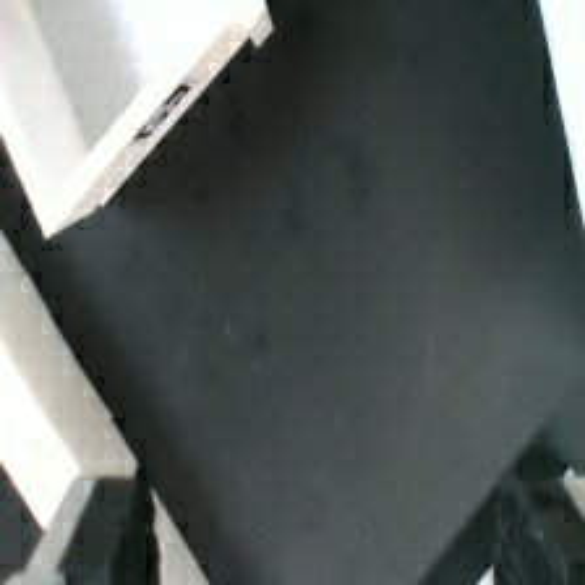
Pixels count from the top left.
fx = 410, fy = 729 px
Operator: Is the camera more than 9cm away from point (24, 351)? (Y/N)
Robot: Y.
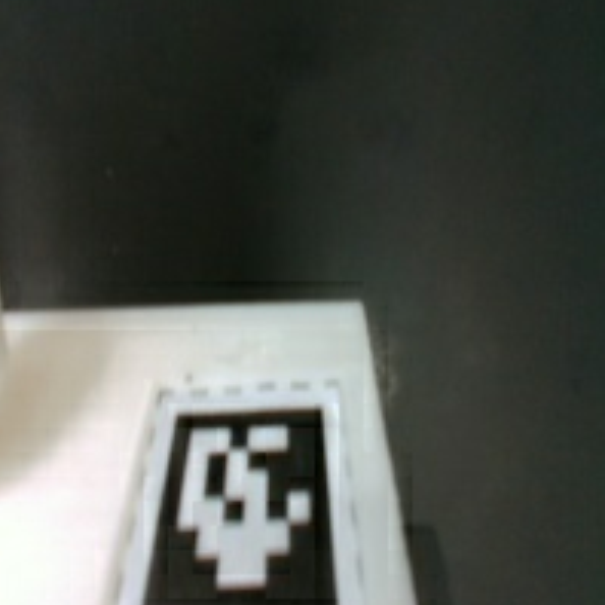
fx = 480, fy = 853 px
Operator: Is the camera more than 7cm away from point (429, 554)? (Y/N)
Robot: Y.
